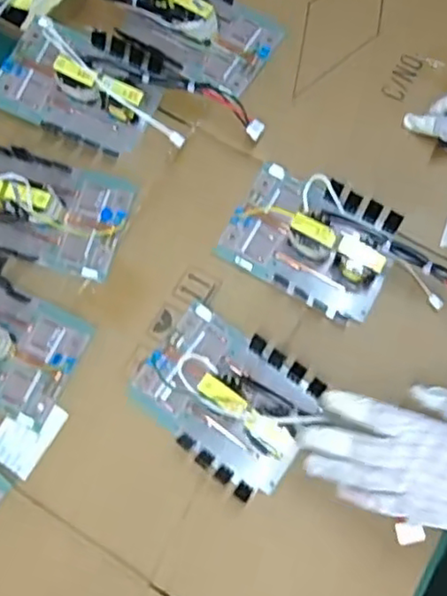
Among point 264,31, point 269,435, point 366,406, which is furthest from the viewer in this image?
point 264,31

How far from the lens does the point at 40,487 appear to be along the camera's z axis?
0.621 m

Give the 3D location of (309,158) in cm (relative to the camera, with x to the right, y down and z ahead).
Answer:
(9.3, -15.1, 67.3)

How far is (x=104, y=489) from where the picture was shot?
2.045 ft

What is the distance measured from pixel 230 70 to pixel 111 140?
15.4 cm

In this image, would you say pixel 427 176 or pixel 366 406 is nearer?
pixel 366 406

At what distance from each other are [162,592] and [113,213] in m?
0.357

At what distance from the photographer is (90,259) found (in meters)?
0.660

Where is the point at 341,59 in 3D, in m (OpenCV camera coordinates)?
(0.135, -0.273, 0.699)

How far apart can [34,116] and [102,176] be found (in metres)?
0.104

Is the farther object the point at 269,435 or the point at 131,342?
the point at 131,342

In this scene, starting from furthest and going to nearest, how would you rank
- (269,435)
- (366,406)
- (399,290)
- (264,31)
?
(264,31) > (399,290) > (269,435) > (366,406)

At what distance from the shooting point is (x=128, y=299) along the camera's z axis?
2.146 feet

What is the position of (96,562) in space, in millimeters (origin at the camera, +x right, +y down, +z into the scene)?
(-112, 233, 604)

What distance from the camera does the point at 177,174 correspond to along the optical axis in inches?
26.51

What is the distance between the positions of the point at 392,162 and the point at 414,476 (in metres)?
0.336

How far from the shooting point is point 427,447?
0.472m

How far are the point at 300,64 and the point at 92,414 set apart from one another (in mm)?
432

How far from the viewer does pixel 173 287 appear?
651 mm

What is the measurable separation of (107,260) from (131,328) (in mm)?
75

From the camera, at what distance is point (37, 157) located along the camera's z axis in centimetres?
67.2

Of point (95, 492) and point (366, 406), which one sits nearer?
point (366, 406)

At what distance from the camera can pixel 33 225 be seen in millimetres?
662
